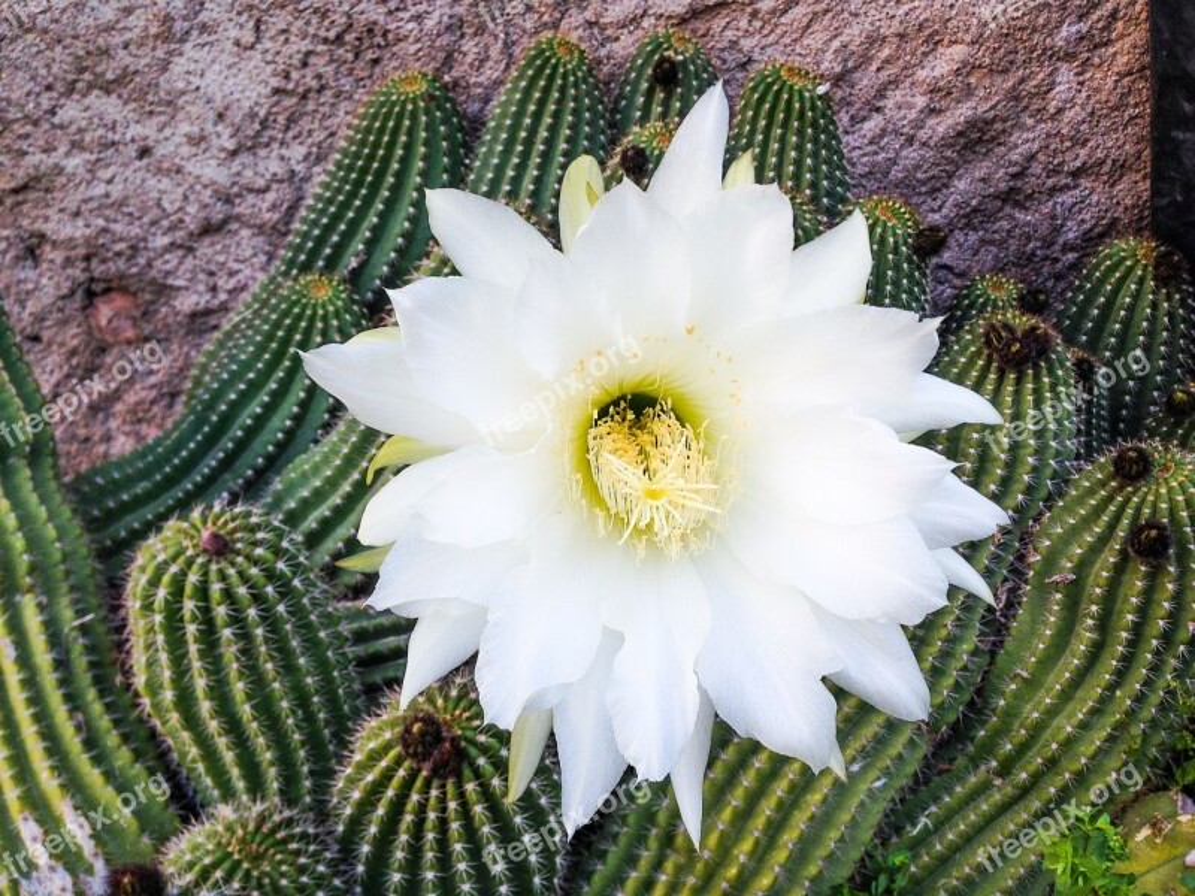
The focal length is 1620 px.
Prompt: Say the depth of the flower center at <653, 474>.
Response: 447 millimeters

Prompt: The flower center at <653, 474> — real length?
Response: 45 millimeters

